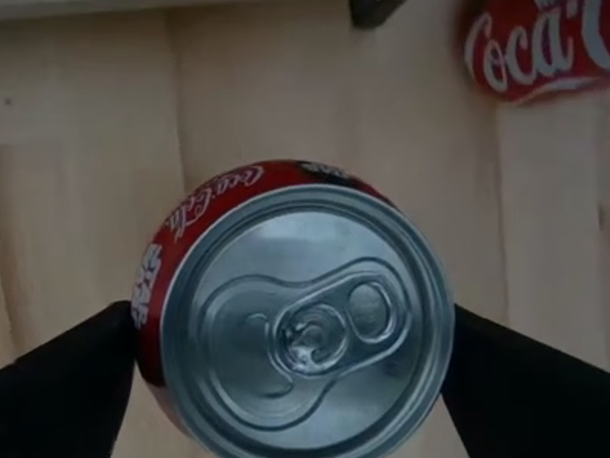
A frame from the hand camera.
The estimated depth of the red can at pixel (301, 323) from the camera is 93 millimeters.
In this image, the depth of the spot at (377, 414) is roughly 96 millimeters.
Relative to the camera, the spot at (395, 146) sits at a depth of 225 millimeters.
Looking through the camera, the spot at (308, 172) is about 98 millimeters away.
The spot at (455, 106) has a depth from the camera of 230 millimeters.
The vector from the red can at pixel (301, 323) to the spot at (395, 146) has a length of 148 millimeters.
